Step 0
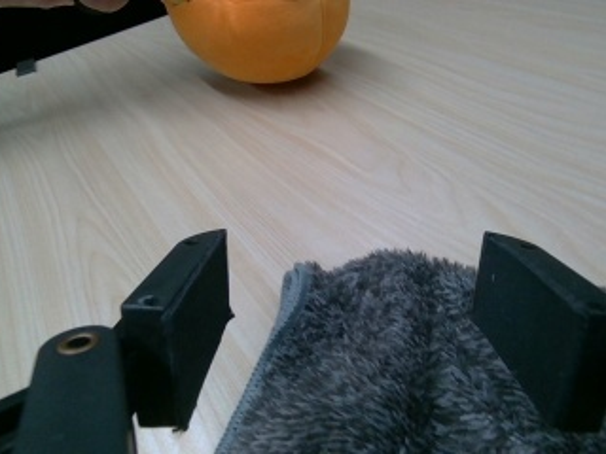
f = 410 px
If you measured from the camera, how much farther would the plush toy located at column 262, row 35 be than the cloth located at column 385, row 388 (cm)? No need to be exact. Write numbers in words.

eighteen centimetres

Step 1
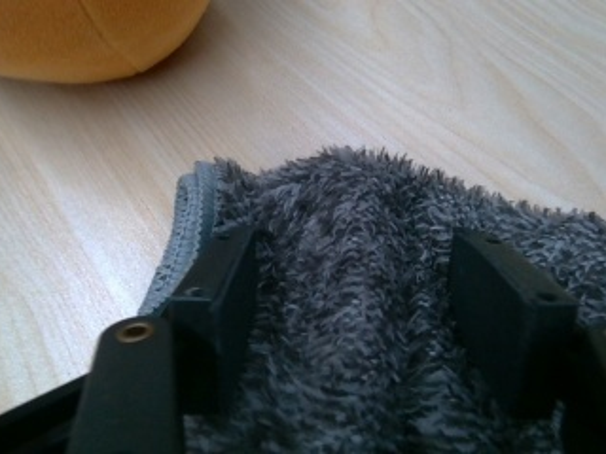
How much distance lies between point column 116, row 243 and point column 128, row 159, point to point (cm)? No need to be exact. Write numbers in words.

three centimetres

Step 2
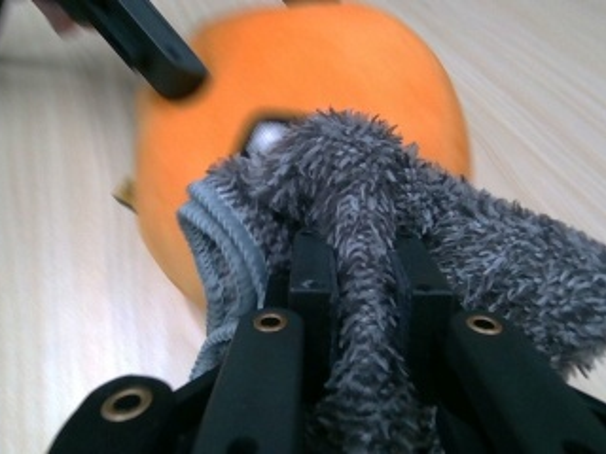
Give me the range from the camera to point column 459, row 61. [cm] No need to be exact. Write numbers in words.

twenty-nine centimetres

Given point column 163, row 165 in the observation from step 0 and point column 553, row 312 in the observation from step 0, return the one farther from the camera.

point column 163, row 165 in the observation from step 0

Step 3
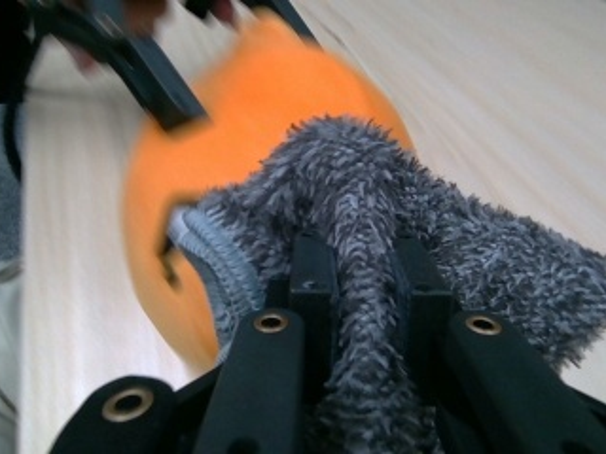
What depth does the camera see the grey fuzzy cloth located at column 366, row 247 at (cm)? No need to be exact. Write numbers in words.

nine centimetres

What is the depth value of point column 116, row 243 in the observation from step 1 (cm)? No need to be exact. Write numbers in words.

twelve centimetres

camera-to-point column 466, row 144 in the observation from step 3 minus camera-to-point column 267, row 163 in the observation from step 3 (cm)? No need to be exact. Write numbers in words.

fifteen centimetres

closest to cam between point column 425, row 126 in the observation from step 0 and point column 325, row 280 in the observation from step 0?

point column 325, row 280 in the observation from step 0

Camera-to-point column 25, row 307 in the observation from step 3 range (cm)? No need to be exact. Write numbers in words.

nineteen centimetres

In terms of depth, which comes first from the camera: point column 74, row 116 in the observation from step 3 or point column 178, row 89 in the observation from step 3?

point column 178, row 89 in the observation from step 3

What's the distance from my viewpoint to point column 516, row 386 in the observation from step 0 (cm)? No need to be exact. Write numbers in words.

twelve centimetres

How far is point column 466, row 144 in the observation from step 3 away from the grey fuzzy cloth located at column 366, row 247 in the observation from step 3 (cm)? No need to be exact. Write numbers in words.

twenty-one centimetres

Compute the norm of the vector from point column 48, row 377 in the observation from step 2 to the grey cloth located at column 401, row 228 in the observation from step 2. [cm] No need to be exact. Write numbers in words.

fourteen centimetres

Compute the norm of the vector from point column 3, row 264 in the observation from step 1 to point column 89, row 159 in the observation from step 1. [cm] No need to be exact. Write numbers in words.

four centimetres

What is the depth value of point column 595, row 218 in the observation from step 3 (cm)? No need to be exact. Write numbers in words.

twenty-two centimetres

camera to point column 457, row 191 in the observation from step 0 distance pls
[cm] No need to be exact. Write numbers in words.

twenty-three centimetres

